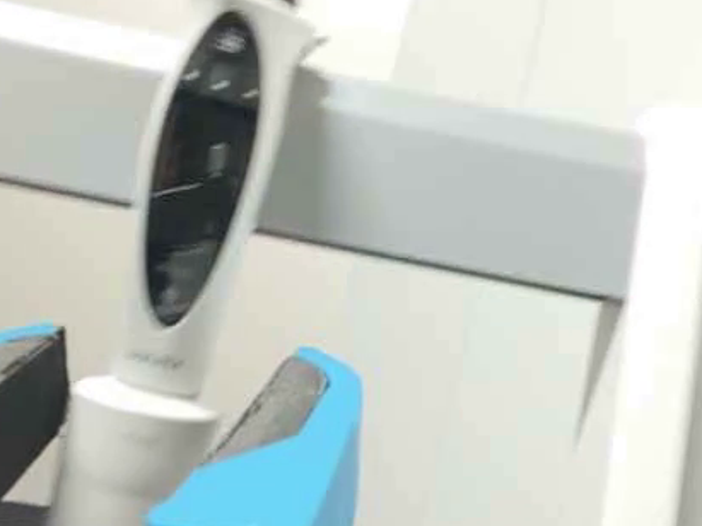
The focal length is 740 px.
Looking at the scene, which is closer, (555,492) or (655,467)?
(655,467)

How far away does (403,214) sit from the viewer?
21.3cm

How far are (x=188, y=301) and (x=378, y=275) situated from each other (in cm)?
27.8

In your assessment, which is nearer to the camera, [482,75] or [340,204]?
[340,204]

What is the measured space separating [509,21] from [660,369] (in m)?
0.22

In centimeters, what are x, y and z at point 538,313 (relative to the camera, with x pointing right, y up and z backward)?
(8.1, -2.2, -31.5)

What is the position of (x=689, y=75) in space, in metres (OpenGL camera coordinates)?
(0.121, 0.067, -0.267)

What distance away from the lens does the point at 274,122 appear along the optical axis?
0.19m

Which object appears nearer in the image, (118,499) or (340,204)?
(118,499)

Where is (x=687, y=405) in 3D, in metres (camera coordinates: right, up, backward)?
(0.093, -0.040, -0.201)

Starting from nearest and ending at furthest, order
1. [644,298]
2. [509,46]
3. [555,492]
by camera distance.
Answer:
[644,298]
[555,492]
[509,46]

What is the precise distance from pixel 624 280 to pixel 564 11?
0.545 feet

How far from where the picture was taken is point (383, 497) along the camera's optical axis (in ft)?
1.34

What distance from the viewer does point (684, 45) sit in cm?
27.1

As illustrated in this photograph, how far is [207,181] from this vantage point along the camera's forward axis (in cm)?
18.5

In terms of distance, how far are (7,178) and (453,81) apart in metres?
0.25

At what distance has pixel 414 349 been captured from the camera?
0.40m

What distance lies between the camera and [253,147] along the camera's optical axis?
18.7 cm

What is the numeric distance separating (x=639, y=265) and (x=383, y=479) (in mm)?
244

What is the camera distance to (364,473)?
1.411 feet

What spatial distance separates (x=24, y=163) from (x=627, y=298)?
0.17 meters

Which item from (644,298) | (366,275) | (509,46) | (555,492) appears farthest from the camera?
(366,275)

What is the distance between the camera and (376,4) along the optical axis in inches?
36.03
